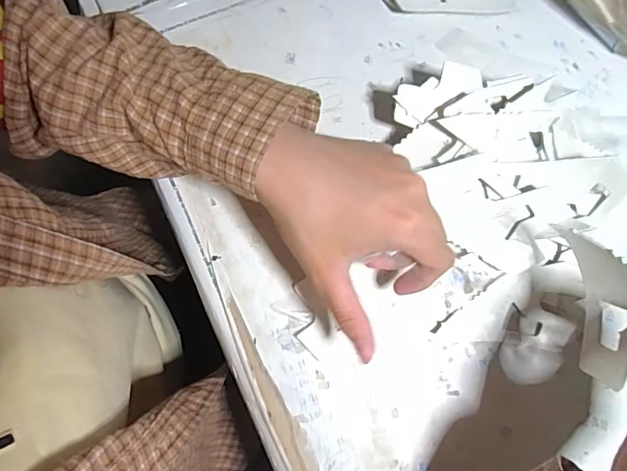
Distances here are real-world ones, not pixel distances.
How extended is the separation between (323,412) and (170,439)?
97mm

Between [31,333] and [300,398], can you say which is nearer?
[31,333]

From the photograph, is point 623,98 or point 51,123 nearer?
point 51,123

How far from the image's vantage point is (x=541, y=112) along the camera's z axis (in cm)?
30.8

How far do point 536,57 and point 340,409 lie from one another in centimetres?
29.2

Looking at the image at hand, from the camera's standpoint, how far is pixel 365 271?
324 millimetres

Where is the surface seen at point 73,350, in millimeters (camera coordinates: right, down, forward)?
(-124, 59, 235)

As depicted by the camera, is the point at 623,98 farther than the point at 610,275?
Yes

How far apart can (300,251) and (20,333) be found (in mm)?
139

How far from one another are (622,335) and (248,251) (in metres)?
0.217

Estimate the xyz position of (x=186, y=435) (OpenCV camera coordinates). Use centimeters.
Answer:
(-7.5, 11.7, 27.2)

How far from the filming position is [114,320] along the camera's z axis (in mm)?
293

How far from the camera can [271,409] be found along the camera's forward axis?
0.302 m

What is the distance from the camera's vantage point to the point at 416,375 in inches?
12.32

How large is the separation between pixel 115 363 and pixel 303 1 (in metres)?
0.288

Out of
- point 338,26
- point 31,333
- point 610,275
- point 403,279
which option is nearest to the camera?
point 31,333

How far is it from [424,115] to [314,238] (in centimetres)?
12.7

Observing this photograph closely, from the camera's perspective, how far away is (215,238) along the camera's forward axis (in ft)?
1.040

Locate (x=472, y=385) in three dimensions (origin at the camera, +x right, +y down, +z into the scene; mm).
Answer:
(103, 98, 315)

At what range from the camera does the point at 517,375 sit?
0.318m

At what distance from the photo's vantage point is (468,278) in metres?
0.323

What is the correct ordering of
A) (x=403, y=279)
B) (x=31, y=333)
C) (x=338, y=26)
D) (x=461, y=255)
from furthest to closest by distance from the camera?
(x=338, y=26) → (x=461, y=255) → (x=403, y=279) → (x=31, y=333)

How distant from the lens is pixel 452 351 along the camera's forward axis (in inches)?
12.43
